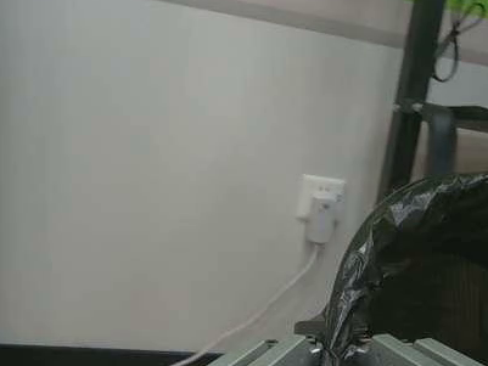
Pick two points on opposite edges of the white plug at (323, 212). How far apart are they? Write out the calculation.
Physical span: about 9.9 cm
Edge pixels: (316, 243), (328, 193)
Apparent span = sqrt((328 - 316)^2 + (243 - 193)^2) = 51 px
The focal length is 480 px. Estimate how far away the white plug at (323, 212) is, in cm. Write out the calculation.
Depth = focal length * physical span / apparent span = 480 * 9.9 / 51 = 93.2 cm
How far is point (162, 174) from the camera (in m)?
0.855
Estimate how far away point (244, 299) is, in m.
0.938
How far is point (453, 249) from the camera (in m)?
0.274
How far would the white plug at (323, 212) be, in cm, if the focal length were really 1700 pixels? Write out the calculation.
Depth = focal length * physical span / apparent span = 1700 * 9.9 / 51 = 330.0 cm
